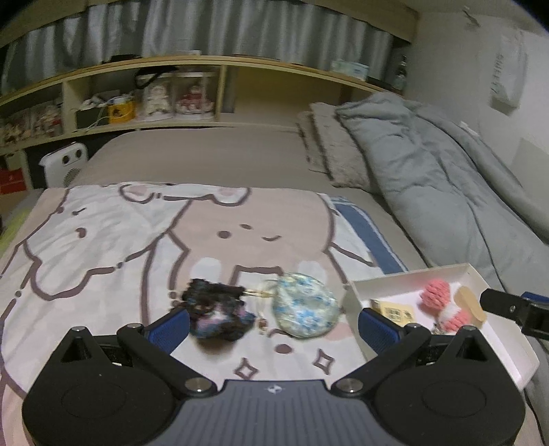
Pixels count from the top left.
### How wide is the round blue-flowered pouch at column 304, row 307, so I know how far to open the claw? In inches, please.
3.6 inches

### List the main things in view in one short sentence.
A bed with a patterned sheet holds a dark fuzzy item, a round pale patterned item, grey bedding and a white box of small items, with a wooden shelf behind.

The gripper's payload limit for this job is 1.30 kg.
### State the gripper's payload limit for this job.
The gripper's payload limit is 1.30 kg.

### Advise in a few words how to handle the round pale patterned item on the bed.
Grip its edges gently and lift slowly.

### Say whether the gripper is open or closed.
Open

